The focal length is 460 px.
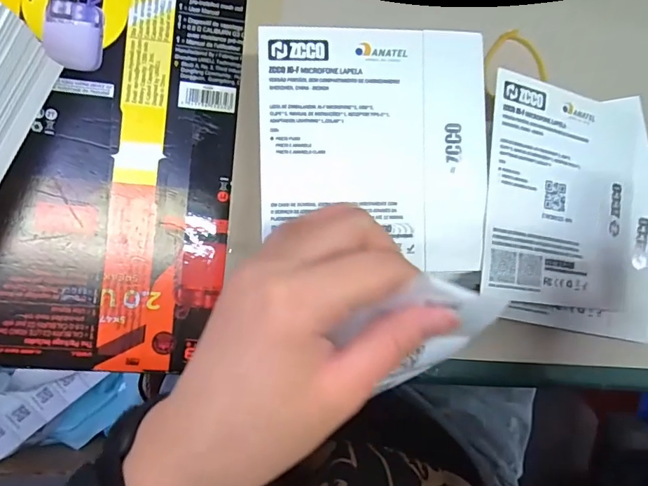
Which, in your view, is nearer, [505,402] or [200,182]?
[200,182]

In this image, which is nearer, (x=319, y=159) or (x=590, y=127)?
(x=319, y=159)

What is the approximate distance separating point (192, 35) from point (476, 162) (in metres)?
0.168

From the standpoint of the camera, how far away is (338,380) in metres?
0.151

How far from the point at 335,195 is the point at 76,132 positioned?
0.144 meters

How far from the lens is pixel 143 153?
0.819ft

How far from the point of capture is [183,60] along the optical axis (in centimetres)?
25.4

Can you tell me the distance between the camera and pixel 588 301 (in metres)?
0.263

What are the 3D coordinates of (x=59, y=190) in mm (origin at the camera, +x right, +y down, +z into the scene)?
(-140, -28, 245)

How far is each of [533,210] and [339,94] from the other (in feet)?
0.393

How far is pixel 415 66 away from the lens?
0.750 ft

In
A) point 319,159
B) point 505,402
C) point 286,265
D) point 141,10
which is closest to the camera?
point 286,265

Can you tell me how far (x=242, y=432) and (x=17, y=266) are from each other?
0.174 metres

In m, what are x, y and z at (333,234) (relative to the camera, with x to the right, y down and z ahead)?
(0.003, -0.003, 0.164)

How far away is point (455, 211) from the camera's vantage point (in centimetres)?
23.3

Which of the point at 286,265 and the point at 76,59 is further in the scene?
the point at 76,59

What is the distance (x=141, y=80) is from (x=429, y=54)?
0.153 metres

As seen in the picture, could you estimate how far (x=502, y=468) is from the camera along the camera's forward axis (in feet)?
1.328

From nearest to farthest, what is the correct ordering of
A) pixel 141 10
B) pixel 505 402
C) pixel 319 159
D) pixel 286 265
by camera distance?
pixel 286 265 < pixel 319 159 < pixel 141 10 < pixel 505 402

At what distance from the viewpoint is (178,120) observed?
25.4 cm

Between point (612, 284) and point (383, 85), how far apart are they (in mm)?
175

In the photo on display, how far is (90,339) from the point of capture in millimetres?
243

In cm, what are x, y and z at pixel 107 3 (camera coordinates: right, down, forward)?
(-11.7, -13.0, 24.9)
